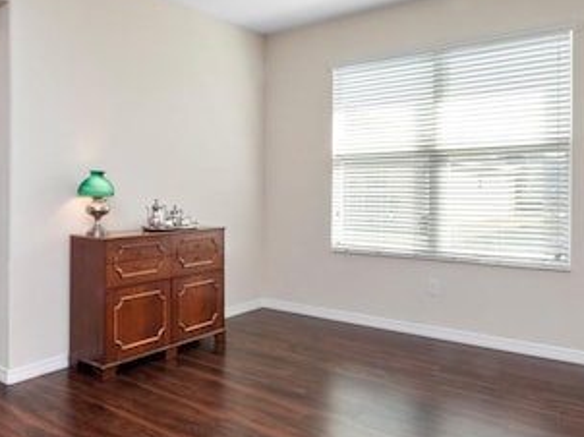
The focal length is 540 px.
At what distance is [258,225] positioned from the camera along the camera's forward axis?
222 inches

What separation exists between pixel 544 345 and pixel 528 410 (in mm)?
1174

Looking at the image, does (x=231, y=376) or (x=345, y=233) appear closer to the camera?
(x=231, y=376)

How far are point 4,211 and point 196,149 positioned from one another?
76.3 inches

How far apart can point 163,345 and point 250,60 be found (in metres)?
3.03

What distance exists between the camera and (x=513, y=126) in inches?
176

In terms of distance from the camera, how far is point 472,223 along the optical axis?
4654mm

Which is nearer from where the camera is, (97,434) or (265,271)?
(97,434)

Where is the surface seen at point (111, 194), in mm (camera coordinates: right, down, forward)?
(-1276, -172, 3635)

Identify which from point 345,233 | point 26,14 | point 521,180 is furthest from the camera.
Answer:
point 345,233

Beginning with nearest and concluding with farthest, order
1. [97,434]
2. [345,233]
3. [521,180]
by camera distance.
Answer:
[97,434] → [521,180] → [345,233]

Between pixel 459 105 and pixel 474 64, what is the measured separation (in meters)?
0.33

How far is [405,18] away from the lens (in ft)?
15.9

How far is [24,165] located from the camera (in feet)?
10.8

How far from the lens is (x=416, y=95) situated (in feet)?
15.9

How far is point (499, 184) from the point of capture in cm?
453

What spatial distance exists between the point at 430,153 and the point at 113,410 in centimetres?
326

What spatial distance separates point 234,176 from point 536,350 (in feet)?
9.37

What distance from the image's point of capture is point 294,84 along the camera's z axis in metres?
5.48

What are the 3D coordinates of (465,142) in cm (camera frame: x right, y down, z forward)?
(134, -63, 466)

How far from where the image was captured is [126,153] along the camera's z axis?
413 cm

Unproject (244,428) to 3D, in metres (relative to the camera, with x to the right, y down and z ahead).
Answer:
(-0.27, 1.08, 2.87)

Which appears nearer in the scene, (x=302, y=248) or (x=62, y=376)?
(x=62, y=376)
